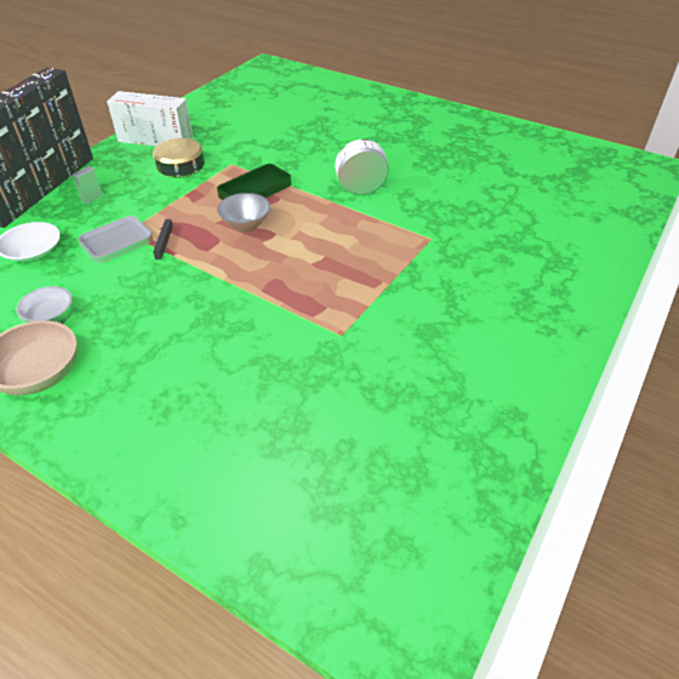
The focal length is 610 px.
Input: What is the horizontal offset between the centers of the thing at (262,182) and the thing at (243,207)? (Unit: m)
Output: 0.10 m
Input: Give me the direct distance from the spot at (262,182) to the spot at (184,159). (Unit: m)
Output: 0.14 m
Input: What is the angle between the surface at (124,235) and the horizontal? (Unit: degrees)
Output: 1 deg
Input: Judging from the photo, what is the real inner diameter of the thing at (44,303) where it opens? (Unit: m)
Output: 0.06 m
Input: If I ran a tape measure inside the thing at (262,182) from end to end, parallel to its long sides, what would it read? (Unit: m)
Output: 0.11 m
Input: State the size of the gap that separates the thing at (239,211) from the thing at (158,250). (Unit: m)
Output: 0.08 m
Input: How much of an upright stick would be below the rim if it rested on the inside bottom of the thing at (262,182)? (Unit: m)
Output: 0.01 m
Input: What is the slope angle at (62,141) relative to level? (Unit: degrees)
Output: 90 deg
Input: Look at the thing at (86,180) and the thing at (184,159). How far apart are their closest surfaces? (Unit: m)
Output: 0.10 m
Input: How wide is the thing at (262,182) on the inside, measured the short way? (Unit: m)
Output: 0.06 m
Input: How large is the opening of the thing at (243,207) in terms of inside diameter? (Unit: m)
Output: 0.07 m
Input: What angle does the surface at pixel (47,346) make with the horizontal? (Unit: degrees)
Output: 1 deg
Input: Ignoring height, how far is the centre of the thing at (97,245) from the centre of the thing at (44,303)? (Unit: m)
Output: 0.17 m
